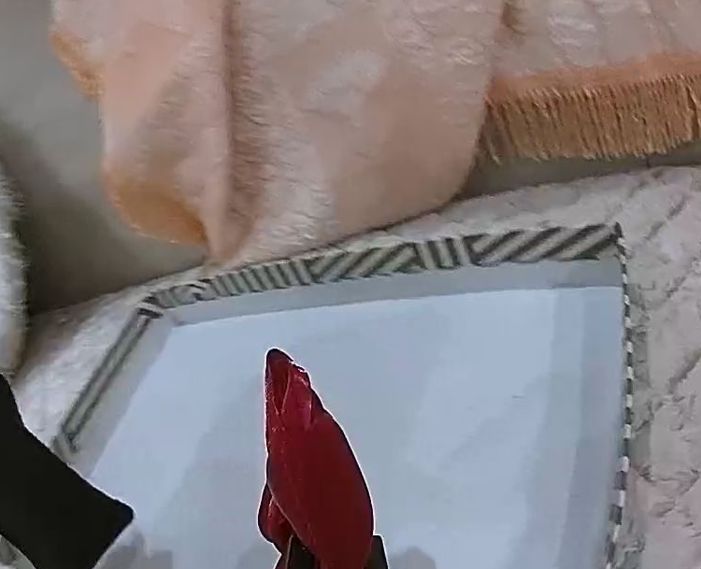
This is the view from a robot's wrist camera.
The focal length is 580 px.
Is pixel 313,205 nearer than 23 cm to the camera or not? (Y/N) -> N.
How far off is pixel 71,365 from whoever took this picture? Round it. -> 49 cm.
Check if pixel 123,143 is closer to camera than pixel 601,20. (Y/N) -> N.
